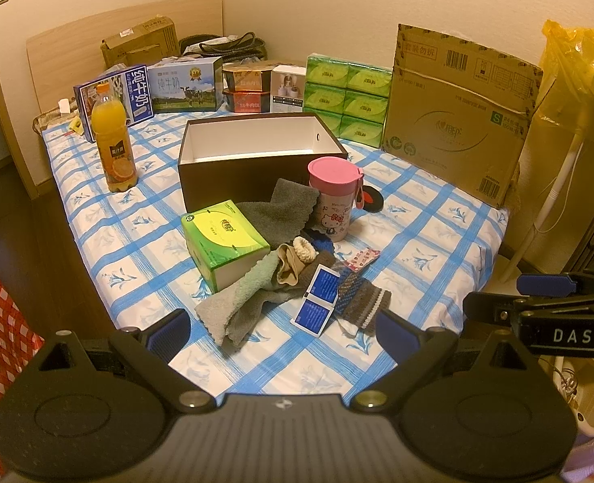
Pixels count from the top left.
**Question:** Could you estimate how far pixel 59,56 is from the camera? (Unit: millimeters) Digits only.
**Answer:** 1020

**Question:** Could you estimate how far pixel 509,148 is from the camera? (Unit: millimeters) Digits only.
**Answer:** 585

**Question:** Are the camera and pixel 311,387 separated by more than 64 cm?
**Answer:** no

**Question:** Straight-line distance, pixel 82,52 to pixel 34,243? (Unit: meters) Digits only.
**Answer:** 1.103

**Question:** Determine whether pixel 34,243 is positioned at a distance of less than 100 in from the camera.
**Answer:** yes

